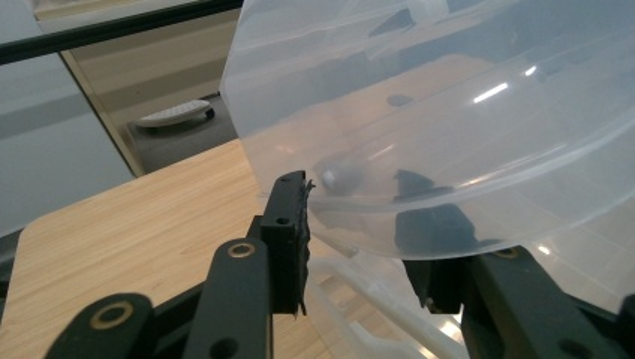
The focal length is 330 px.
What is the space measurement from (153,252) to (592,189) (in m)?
0.369

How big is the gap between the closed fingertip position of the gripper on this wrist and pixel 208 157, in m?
0.402

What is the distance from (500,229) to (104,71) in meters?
1.432

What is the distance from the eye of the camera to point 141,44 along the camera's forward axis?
3.919 feet

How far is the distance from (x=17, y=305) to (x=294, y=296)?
37.4cm

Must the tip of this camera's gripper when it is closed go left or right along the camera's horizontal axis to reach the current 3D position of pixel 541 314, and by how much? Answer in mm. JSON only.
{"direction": "right", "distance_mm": 26}

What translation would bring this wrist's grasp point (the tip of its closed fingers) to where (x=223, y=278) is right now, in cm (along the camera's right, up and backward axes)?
(-2.8, -1.2, 5.0)

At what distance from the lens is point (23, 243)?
378mm

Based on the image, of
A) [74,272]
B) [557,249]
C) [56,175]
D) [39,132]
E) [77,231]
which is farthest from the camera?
[56,175]

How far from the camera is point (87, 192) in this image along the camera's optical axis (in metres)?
1.303

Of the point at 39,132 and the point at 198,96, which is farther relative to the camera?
the point at 198,96

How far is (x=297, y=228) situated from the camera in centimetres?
8.2

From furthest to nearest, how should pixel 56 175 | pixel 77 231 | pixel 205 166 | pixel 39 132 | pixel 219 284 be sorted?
pixel 56 175 > pixel 39 132 > pixel 205 166 > pixel 77 231 > pixel 219 284

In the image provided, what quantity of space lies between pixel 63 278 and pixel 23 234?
12.1 centimetres

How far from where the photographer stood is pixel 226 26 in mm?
1317

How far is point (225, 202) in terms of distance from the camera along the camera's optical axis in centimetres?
39.3

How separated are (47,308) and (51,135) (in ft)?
3.709

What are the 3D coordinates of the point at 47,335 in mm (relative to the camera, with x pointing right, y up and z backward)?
(-236, -137, -282)

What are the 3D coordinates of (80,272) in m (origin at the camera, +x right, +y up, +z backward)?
(-0.245, -0.097, -0.332)

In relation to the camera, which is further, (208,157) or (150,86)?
(150,86)

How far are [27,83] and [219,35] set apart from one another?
2.180 ft

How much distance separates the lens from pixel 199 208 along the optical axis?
389 mm

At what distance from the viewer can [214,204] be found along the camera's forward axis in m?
0.392

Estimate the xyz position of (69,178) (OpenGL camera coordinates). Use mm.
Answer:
(-960, 1, -1244)

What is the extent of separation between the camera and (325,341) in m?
0.248

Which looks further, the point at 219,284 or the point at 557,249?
the point at 557,249

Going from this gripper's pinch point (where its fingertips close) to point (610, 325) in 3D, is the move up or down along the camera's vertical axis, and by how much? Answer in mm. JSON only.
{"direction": "down", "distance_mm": 18}
